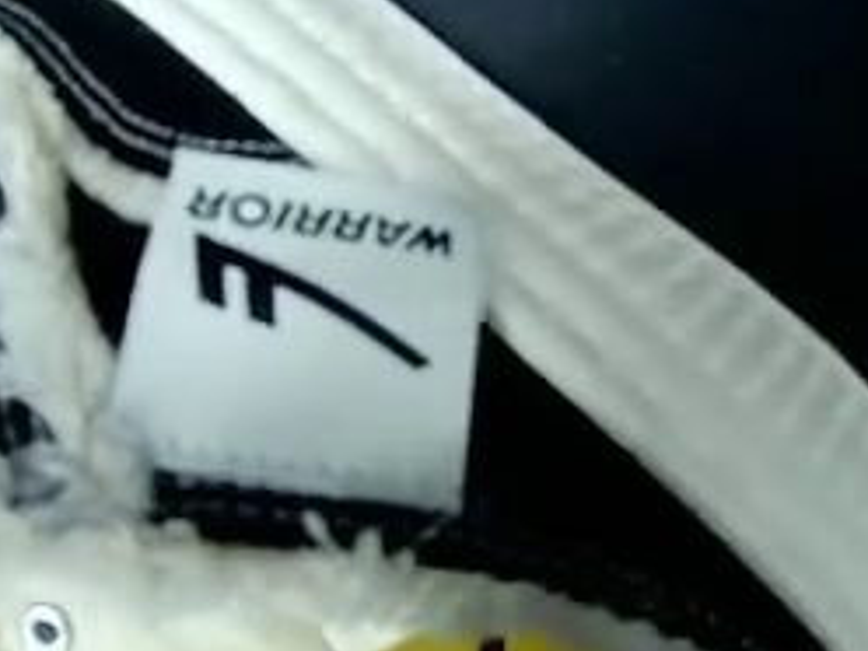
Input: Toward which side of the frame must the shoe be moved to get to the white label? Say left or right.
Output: right
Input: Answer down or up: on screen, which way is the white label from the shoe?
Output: up
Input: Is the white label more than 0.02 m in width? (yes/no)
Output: yes
